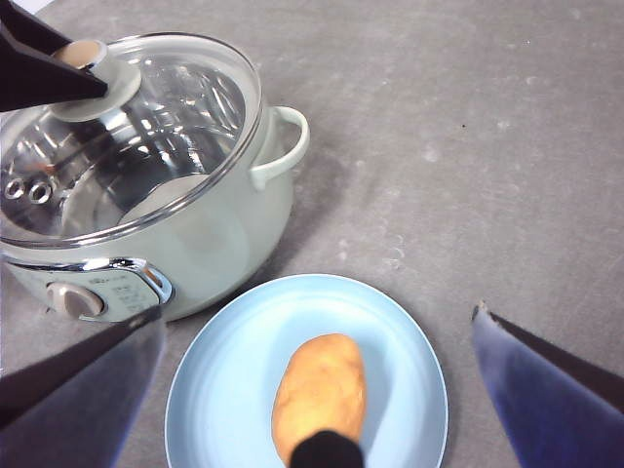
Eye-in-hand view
- How far away from the viewer does the potato at pixel (320, 390) sit?
- I'd estimate 11.0 in.
- How far into the scene is the steamer at pixel (225, 234), counting from the camera?
- Roughly 12.8 in from the viewpoint.
- Please give distance of the potato at pixel (320, 390) from pixel (104, 65).
- Around 10.3 in.
- what depth is pixel (374, 108) at
- 20.6 in or so.
- If I'm looking through this camera, how far away is the lid at pixel (166, 127)?
- 17.2 in from the camera.
